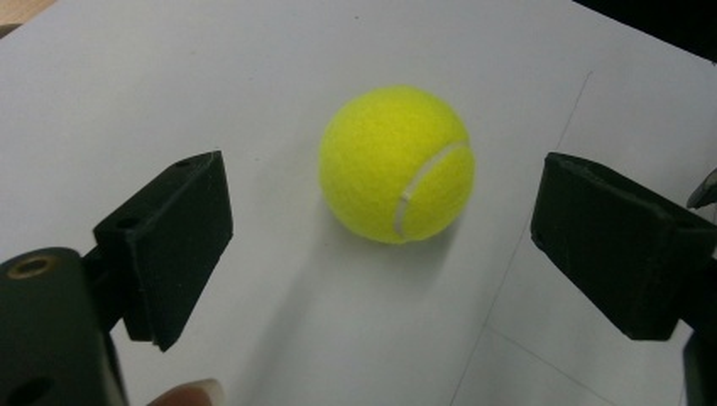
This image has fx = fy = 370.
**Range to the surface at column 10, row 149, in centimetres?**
18.0 centimetres.

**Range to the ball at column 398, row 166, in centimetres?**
12.8 centimetres.

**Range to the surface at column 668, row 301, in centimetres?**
6.8 centimetres.

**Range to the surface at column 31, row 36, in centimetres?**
20.9 centimetres.

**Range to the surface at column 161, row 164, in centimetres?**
18.5 centimetres.

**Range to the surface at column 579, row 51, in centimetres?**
25.1 centimetres.

